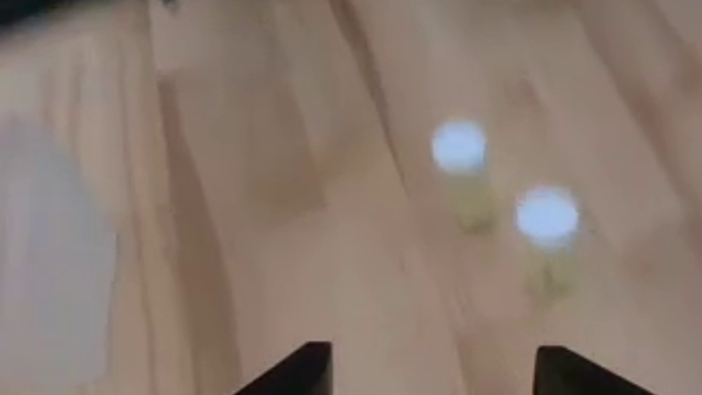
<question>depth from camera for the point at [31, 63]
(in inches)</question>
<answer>22.3in</answer>
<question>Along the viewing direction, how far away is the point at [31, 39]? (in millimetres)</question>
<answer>585mm</answer>
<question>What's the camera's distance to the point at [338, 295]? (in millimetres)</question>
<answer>376mm</answer>
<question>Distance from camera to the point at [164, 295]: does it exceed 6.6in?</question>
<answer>yep</answer>
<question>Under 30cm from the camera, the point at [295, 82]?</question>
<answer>nope</answer>
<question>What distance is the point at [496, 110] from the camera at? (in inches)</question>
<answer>16.6in</answer>
